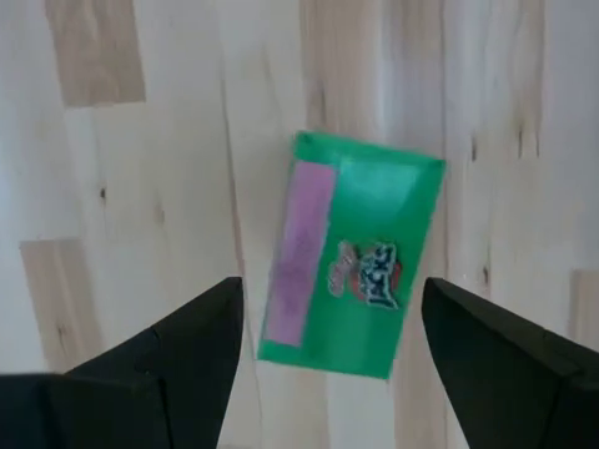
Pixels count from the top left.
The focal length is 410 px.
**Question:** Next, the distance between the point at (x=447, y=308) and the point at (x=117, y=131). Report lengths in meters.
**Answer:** 0.204 m.

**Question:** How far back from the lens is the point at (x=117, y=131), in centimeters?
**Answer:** 22.6 cm.

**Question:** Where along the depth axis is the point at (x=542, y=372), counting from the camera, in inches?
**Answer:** 2.4 in.

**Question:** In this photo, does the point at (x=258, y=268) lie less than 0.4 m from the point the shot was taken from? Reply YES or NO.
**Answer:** YES.

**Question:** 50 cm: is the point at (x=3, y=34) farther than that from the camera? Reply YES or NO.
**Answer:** NO.

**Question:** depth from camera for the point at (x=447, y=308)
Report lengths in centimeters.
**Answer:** 9.0 cm.

